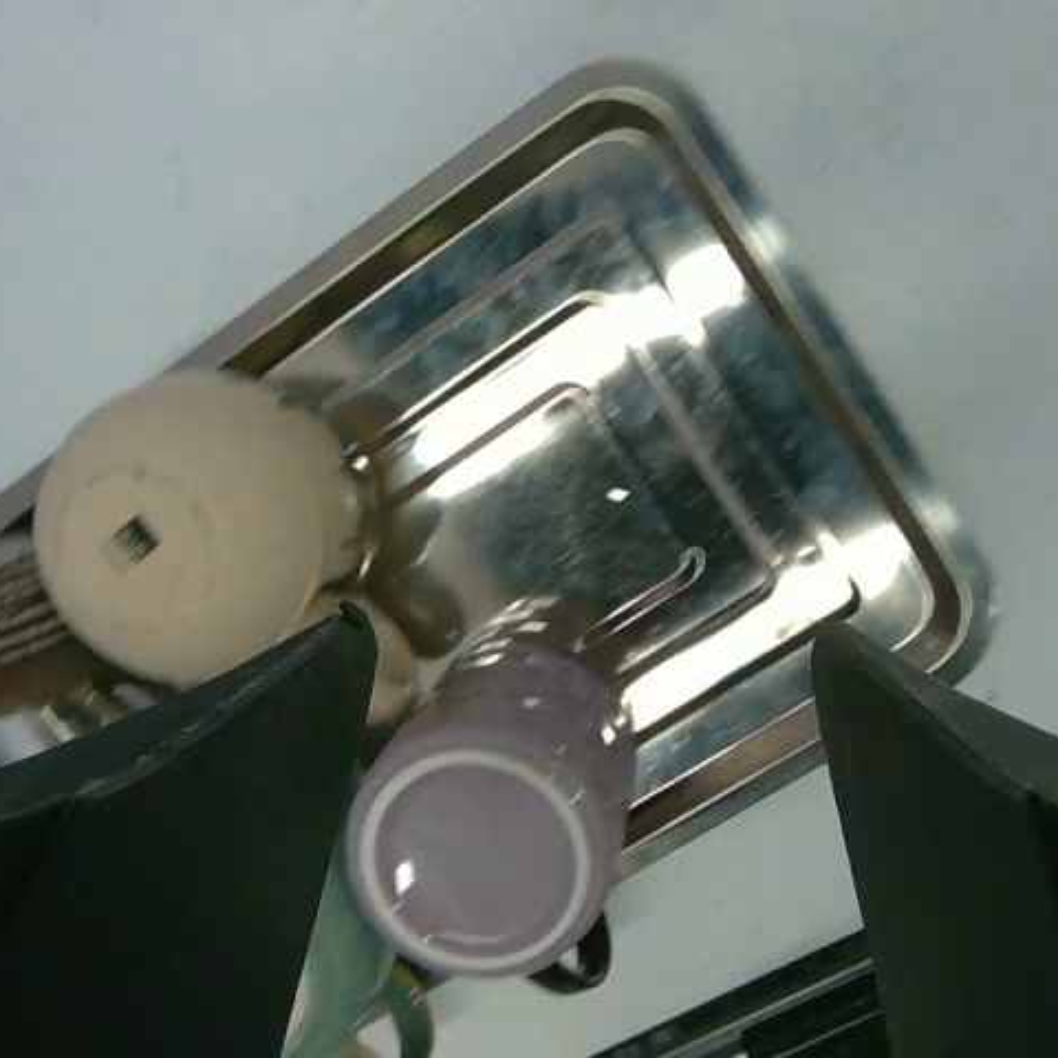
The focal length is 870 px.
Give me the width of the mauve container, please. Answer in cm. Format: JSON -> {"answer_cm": 8.0}
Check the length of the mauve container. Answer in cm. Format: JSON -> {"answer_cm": 11.8}
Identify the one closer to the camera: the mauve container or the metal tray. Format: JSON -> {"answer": "mauve container"}
